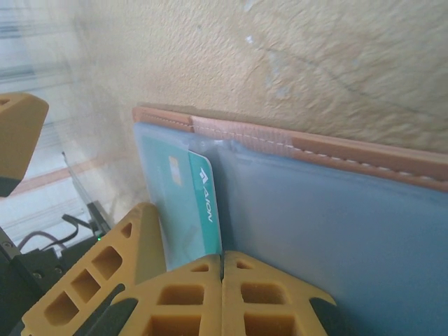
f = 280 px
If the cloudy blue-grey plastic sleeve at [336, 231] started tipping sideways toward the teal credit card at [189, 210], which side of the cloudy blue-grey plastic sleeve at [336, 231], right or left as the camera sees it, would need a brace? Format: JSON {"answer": "left"}
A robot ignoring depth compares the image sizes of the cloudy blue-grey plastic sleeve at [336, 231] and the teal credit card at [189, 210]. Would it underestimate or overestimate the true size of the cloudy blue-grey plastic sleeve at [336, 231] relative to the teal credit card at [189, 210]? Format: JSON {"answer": "overestimate"}
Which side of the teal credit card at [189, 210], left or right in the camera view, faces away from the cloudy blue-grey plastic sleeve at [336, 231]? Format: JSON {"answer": "left"}
